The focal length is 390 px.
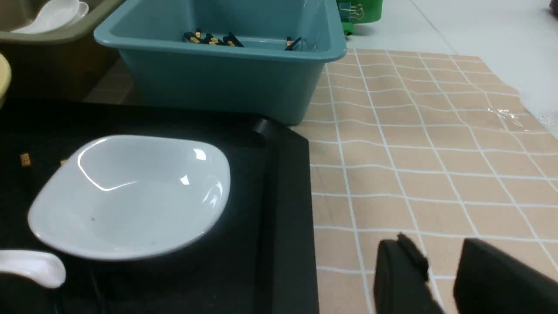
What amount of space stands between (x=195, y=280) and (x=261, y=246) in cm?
5.1

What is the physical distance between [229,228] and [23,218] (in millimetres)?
152

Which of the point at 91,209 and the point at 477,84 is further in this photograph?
the point at 477,84

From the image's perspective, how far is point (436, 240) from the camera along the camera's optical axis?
30.4cm

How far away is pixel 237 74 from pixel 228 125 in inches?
2.20

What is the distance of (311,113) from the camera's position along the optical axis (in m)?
0.45

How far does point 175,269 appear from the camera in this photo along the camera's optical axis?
26.6cm

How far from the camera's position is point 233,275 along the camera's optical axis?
26.5 centimetres

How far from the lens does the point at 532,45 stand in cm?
69.6

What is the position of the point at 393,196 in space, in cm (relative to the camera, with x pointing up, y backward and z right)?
(-2.7, -34.1, 9.2)

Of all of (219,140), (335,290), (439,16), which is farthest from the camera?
(439,16)

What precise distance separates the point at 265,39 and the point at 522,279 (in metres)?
0.61

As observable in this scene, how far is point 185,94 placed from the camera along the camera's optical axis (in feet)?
1.31

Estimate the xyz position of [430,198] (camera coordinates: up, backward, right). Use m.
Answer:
(-0.030, -0.343, 0.124)

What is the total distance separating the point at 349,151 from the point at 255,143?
0.09 meters

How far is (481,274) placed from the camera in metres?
0.09

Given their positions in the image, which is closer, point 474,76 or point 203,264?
point 203,264

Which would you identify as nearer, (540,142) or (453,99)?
(540,142)

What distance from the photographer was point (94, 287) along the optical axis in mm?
252

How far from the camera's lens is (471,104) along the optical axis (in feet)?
1.63

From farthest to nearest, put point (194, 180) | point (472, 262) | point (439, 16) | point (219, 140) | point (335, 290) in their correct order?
point (439, 16), point (219, 140), point (194, 180), point (335, 290), point (472, 262)

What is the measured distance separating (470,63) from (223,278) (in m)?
0.53

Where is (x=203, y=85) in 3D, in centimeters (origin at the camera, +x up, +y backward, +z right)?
(7.7, -38.8, -8.2)
